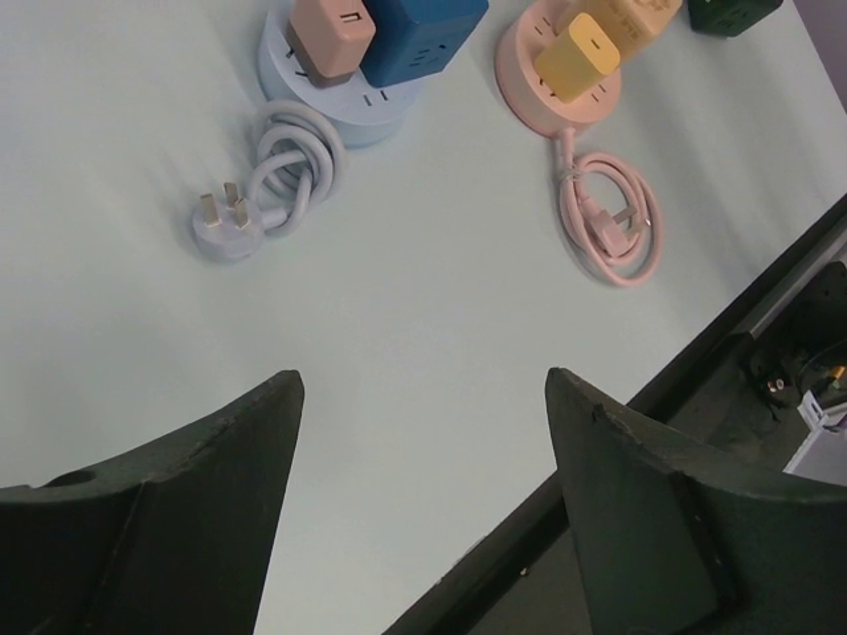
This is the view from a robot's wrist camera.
Need depth of the blue plastic cube socket at pixel column 421, row 33 from the camera.
Answer:
Approx. 282mm.
